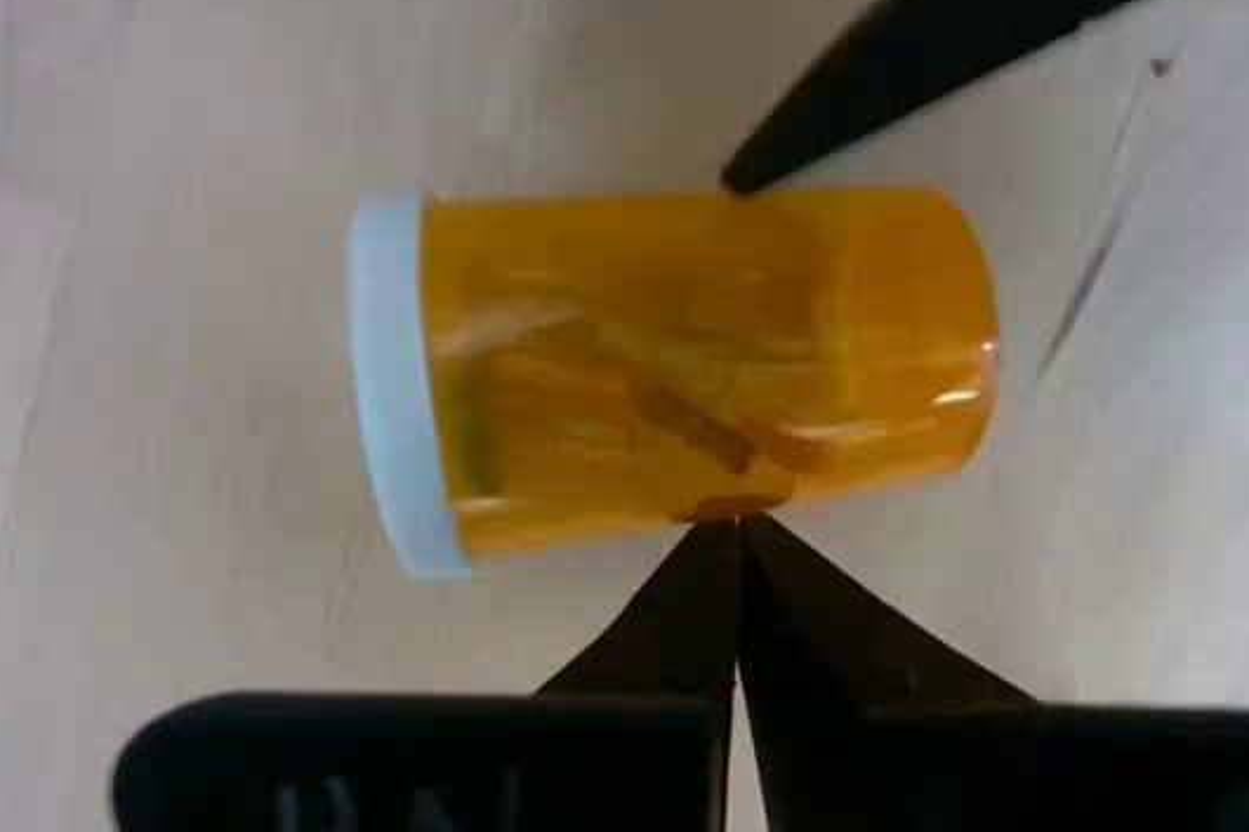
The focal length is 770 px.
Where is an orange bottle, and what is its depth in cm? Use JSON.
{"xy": [684, 371], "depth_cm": 8.8}
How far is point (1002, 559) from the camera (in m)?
0.130
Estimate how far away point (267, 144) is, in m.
0.106
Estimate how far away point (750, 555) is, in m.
0.088
